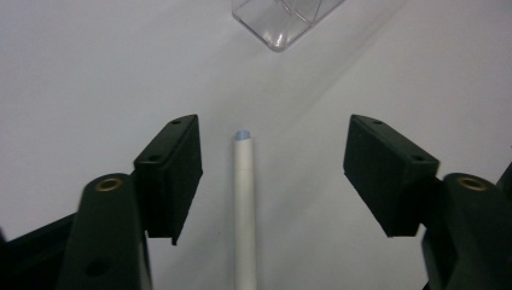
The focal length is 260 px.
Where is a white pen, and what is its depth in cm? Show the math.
Position in the image: (244, 204)
Edge pixels: (235, 210), (254, 210)
Span in pixels = 254 − 235 = 19 px
Physical span ≈ 1.2 cm
Distance = focal length × physical span ÷ span in pixels = 260 × 1.2 ÷ 19 = 16.4 cm
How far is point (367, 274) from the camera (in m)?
0.16
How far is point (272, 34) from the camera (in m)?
0.22
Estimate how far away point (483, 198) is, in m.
0.07
